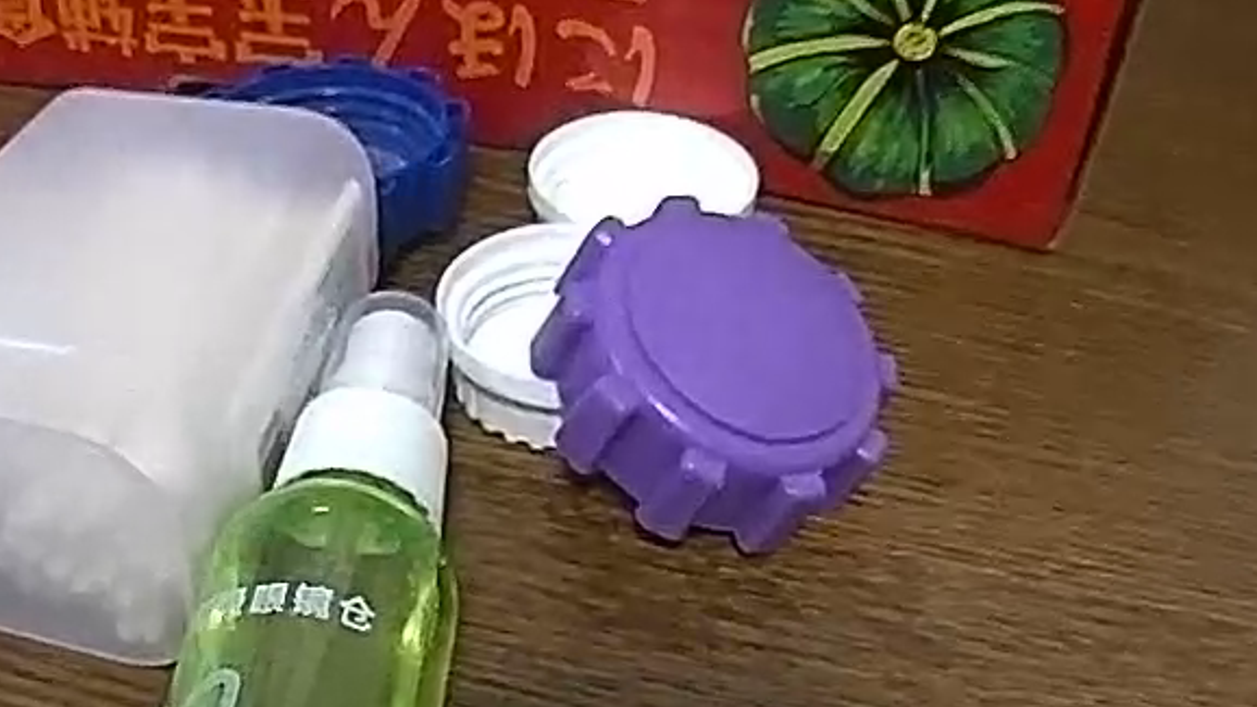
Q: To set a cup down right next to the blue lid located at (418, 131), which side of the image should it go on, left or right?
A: left
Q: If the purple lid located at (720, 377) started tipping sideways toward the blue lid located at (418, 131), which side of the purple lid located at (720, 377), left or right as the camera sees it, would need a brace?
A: left
